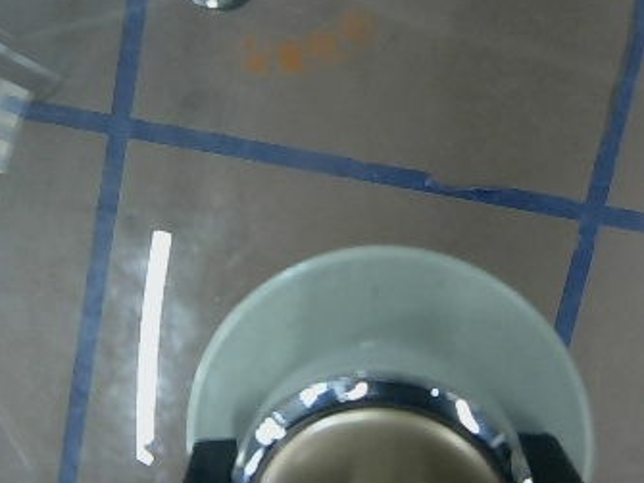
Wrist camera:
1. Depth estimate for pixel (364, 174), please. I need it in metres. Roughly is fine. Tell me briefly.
Estimated at 0.43 m.
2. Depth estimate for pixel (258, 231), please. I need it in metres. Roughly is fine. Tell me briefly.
Estimated at 0.41 m.
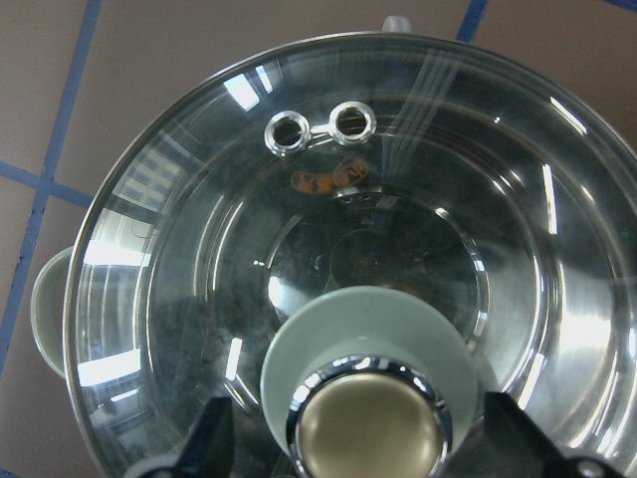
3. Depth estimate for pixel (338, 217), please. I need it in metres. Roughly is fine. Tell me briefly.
Estimated at 0.27 m.
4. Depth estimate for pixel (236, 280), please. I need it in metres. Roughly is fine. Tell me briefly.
Estimated at 0.26 m.
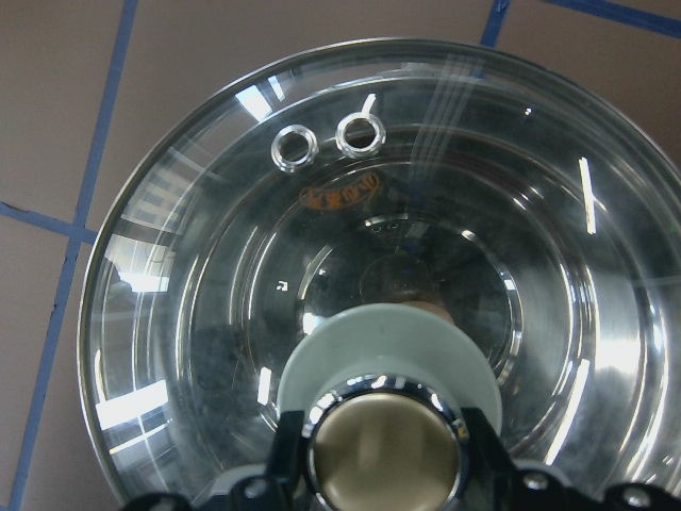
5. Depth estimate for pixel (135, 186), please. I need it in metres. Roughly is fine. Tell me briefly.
Estimated at 0.20 m.
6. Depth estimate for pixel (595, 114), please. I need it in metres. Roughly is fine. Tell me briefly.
Estimated at 0.19 m.
